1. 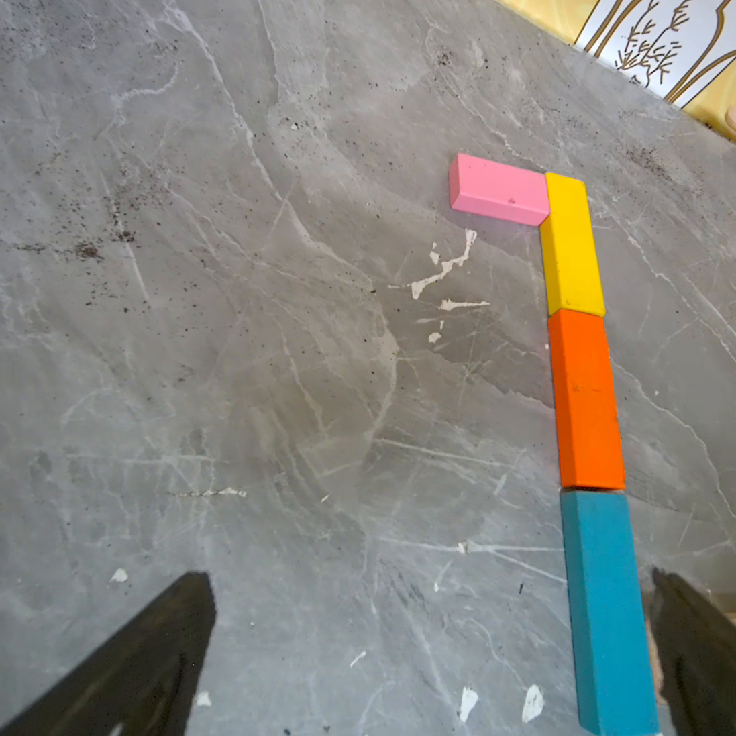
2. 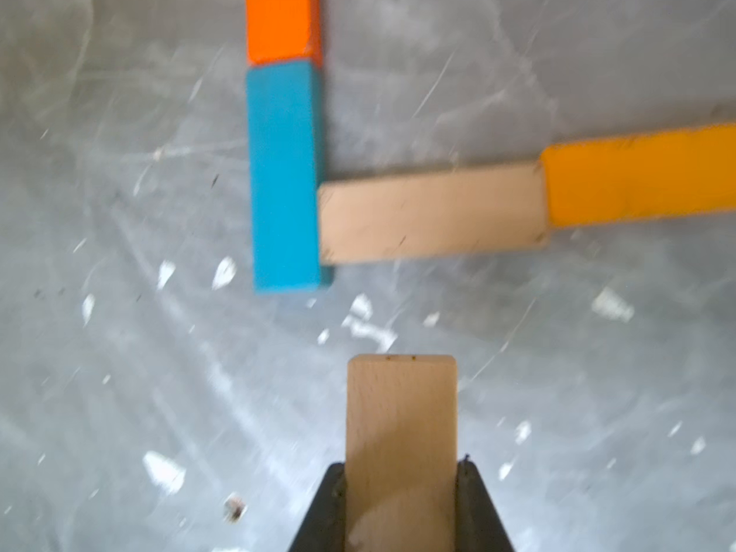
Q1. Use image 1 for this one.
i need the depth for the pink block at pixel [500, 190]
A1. 26.7 centimeters

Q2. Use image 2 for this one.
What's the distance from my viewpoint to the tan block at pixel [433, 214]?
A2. 15.5 centimeters

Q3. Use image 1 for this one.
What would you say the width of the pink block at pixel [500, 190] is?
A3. 3.2 centimeters

